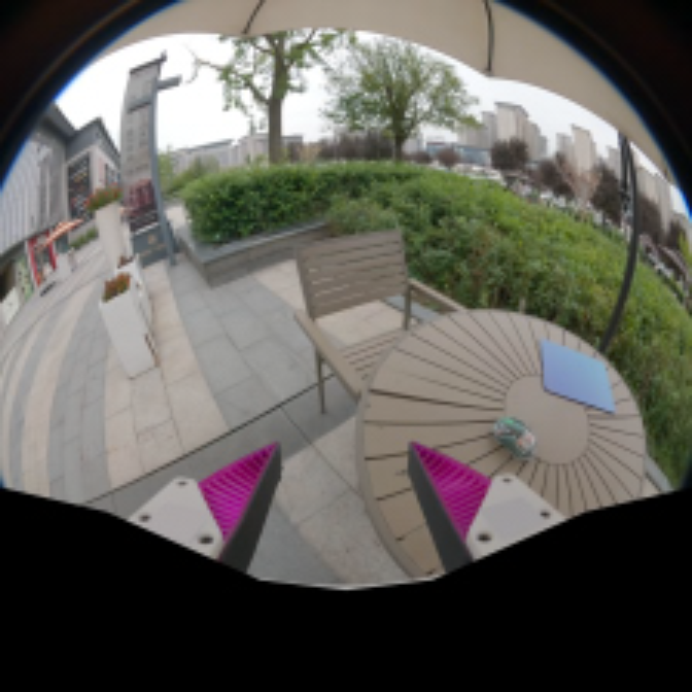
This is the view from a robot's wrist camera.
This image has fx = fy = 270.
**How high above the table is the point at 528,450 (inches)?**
0.7 in

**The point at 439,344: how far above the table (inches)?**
0.0 in

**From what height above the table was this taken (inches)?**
15.6 in

